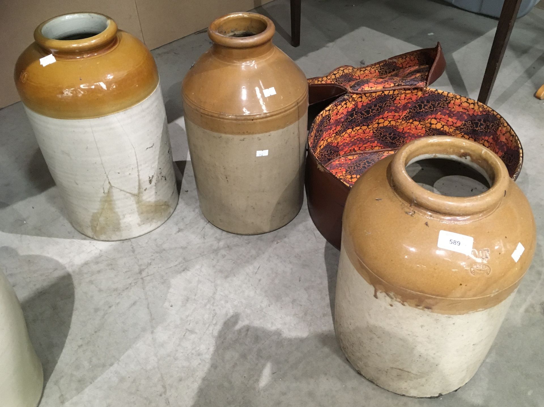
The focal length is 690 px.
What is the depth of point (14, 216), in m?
1.537
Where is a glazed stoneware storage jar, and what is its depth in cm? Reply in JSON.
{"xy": [428, 269], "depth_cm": 94.0}
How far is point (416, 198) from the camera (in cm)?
93.7
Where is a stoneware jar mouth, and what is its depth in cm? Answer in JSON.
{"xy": [455, 154], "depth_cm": 102.6}
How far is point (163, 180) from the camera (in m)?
1.443
